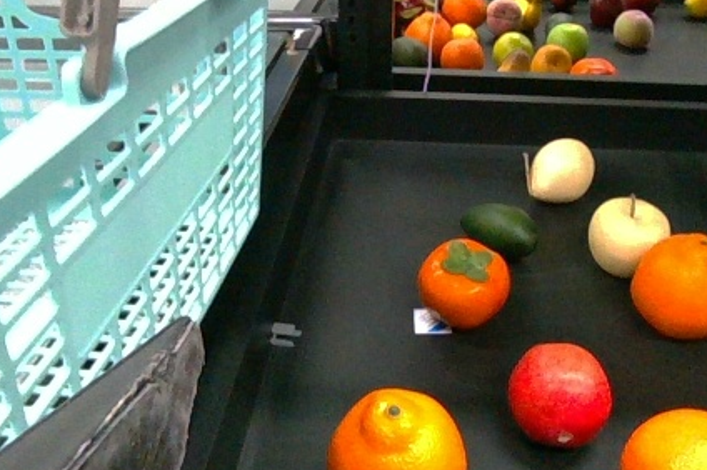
(1) If the red apple @ x=557, y=389 drifted to the right in the image, would it gain clearance from the lemon @ x=701, y=2?
[A] yes
[B] no
Solution: [B]
(2) A robot reported the red apple @ x=557, y=389 as the less distant object compared with the lemon @ x=701, y=2. Was that report accurate?
[A] no
[B] yes
Solution: [B]
(3) Using a depth slice that isolates whichever of the red apple @ x=557, y=389 and the lemon @ x=701, y=2 is nearer, would the slice exclude the lemon @ x=701, y=2?
[A] yes
[B] no
Solution: [A]
(4) Sweeping your eyes left to right across the picture, which one do you see second, the lemon @ x=701, y=2 or the red apple @ x=557, y=389?
[A] the red apple
[B] the lemon
Solution: [B]
